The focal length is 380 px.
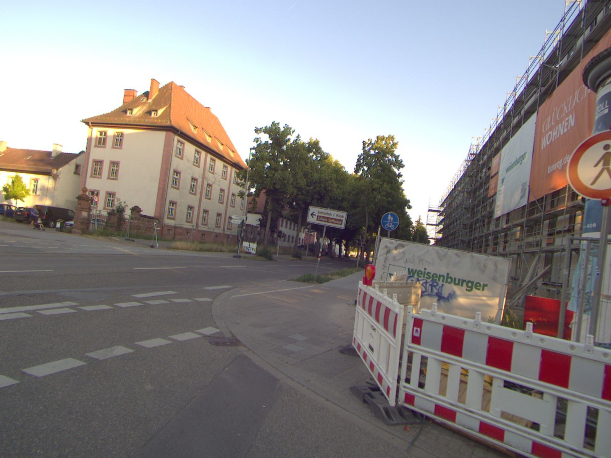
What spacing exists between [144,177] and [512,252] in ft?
115

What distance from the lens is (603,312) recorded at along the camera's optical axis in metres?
4.34

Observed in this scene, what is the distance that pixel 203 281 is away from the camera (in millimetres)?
11728

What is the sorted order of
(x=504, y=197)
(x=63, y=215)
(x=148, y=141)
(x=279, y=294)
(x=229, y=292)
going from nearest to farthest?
(x=229, y=292) < (x=279, y=294) < (x=504, y=197) < (x=63, y=215) < (x=148, y=141)

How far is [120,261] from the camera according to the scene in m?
14.6

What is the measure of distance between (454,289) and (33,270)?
1062 centimetres

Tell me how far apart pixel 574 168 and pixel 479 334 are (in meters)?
6.08

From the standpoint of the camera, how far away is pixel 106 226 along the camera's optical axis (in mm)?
32597

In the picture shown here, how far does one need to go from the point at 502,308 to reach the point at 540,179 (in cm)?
1782

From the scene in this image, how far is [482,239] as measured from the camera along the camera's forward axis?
42.6 meters

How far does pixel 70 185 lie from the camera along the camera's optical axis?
44912 mm

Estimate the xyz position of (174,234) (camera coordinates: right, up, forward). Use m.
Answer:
(-14.83, -0.63, 42.14)

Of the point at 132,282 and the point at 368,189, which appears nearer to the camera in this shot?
the point at 132,282

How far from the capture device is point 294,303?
9.74m

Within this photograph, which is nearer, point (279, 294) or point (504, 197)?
point (279, 294)

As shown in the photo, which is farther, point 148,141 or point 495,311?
point 148,141

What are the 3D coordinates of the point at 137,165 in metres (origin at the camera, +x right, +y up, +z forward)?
(-18.14, 6.55, 40.37)

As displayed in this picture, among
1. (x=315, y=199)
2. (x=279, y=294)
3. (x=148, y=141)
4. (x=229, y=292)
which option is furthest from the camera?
(x=315, y=199)

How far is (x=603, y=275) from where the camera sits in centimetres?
428

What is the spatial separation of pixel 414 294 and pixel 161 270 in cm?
930

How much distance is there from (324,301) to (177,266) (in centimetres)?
730

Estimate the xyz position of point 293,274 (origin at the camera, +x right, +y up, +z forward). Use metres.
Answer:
(-0.68, -2.46, 21.11)

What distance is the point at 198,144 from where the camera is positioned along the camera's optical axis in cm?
4469
